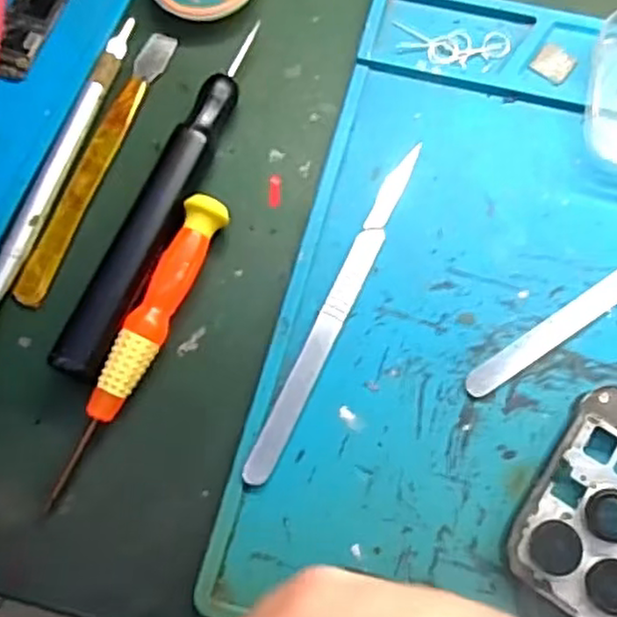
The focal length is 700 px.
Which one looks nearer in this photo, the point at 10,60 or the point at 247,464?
the point at 247,464

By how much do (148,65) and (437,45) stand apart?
4.54 inches

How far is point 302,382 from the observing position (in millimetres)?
239

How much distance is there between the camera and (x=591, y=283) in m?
0.244

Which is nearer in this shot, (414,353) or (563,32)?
(414,353)

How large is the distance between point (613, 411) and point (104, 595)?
17.3 centimetres

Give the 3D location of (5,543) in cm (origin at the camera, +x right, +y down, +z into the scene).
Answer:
(-9.7, 7.6, 23.1)

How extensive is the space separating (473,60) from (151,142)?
5.10 inches

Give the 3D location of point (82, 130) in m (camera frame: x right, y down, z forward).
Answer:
(-0.086, -0.068, 0.268)

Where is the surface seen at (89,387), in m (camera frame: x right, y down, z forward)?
(-0.073, 0.026, 0.235)

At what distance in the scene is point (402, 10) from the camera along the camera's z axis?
28.0 cm

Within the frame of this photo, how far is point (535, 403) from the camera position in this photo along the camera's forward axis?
0.234 metres

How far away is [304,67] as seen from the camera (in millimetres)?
279

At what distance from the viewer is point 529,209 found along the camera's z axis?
0.830 ft

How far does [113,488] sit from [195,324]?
0.061 meters

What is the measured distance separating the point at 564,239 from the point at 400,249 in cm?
6.0

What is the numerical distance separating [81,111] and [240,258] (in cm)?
8.5

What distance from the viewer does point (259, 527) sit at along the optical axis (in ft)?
0.744

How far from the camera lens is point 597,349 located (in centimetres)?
23.8

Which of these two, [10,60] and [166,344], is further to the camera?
[10,60]

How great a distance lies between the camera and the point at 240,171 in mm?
266
